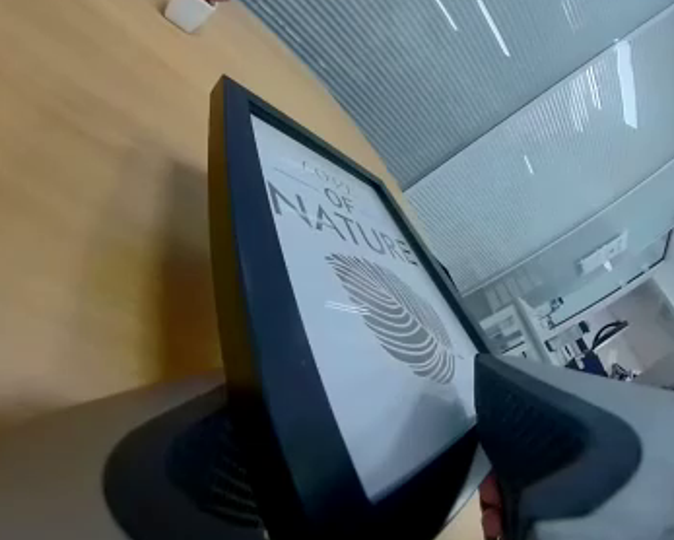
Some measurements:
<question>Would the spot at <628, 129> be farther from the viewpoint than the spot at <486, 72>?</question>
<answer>Yes.</answer>
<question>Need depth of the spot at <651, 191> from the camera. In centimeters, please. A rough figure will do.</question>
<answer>136 cm.</answer>
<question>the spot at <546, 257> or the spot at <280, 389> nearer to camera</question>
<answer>The spot at <280, 389>.</answer>
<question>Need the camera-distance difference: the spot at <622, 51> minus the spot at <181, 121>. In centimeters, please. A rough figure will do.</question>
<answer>47 cm.</answer>
